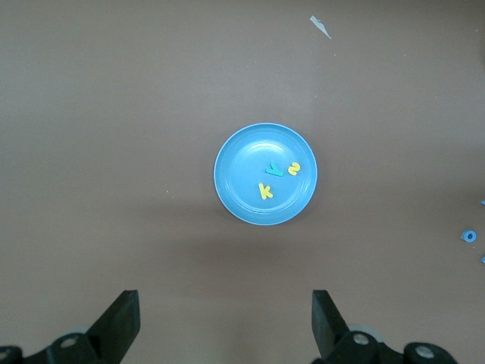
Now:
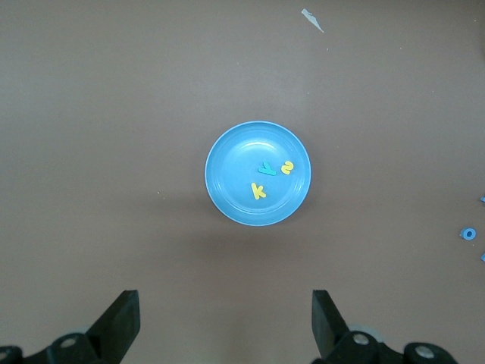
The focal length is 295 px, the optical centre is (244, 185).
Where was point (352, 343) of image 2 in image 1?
on the gripper
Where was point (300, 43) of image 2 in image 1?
[308, 48]
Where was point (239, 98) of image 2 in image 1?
[248, 101]
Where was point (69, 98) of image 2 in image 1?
[82, 98]
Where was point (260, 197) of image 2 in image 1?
[267, 197]
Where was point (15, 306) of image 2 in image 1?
[23, 302]
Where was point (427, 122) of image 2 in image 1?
[429, 127]
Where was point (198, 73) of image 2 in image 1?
[209, 76]
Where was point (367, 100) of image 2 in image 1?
[372, 104]
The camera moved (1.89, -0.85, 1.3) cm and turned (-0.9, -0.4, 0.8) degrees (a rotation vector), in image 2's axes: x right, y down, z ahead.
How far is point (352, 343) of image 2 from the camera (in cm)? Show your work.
Match in image 1: it moves with the camera, so can't triangulate
Estimated depth ≈ 10.2 cm
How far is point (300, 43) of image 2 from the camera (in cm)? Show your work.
Match in image 1: (308, 48)
Lens distortion: small
Corrected for the turn = (308, 48) rotated by (0.9, 0.4, -0.8) degrees = (309, 41)
Disparity in x = 309 - 300 = 9 px, too small to triangulate
Estimated depth ≈ 53.5 cm
